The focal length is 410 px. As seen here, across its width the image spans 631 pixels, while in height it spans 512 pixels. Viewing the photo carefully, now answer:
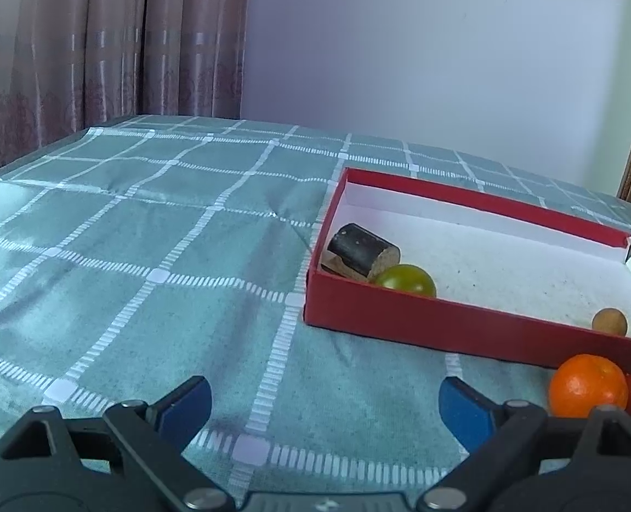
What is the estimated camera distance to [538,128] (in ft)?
3.212

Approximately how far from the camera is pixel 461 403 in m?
0.118

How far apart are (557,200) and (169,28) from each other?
3.066 feet

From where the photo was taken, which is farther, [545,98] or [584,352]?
[545,98]

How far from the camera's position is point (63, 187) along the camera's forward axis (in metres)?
0.343

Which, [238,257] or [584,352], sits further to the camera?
[238,257]

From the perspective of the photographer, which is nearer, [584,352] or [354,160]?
[584,352]

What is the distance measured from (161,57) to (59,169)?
2.101 feet

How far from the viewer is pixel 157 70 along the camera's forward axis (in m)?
0.895

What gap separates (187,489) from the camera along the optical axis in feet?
0.198

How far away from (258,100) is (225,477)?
1.296m

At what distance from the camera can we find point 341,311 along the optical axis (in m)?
0.203

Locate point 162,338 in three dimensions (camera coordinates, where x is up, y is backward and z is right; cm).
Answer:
(-4.0, -18.9, -7.6)

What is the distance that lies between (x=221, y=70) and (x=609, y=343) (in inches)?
51.65

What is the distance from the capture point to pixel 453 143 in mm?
1097

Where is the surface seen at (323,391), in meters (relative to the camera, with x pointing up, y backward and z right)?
(-0.060, -0.174, 0.003)

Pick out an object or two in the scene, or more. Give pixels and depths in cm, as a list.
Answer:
- orange (589, 386): 15.1 cm

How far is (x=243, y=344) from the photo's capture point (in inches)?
7.65
